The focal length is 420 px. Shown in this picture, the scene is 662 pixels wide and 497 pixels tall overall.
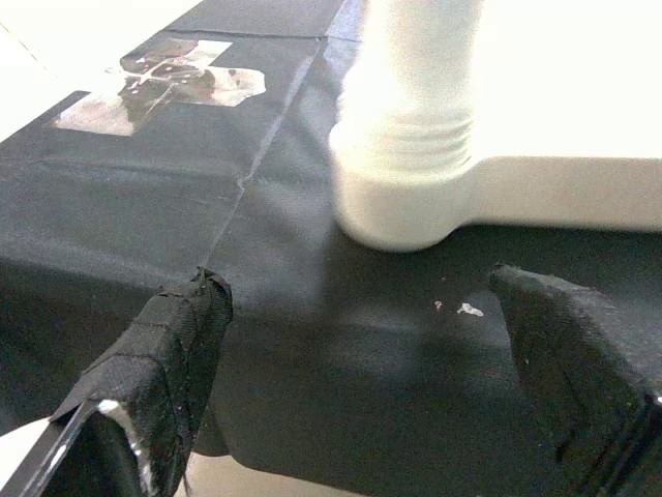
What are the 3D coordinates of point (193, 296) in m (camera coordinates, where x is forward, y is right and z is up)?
(0.084, -0.028, -0.009)

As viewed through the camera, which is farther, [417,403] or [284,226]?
[284,226]

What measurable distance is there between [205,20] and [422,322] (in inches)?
15.55

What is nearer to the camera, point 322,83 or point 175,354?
point 175,354

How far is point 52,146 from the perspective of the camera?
10.05 inches

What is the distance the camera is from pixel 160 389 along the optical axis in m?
0.066

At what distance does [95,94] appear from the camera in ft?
0.993

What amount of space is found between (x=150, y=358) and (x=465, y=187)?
0.137m

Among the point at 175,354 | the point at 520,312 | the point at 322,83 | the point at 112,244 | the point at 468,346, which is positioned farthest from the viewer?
the point at 322,83

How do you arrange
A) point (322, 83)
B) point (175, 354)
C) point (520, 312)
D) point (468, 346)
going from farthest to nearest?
point (322, 83)
point (468, 346)
point (520, 312)
point (175, 354)

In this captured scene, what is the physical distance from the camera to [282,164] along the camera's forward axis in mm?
242

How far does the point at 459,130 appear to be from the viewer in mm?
149

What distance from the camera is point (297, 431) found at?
19.7 centimetres

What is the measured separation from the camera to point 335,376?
0.168 meters

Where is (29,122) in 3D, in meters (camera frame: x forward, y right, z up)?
(0.275, -0.200, 0.085)

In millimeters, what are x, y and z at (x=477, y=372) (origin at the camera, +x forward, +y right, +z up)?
(152, 53, -44)

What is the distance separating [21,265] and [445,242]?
0.639 ft

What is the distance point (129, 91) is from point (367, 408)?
0.279m

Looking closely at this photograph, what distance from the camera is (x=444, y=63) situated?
0.134 meters

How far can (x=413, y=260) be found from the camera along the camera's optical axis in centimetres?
18.5

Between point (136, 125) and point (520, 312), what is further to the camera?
point (136, 125)

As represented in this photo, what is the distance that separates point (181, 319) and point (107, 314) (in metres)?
0.139

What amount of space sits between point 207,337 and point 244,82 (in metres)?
0.276
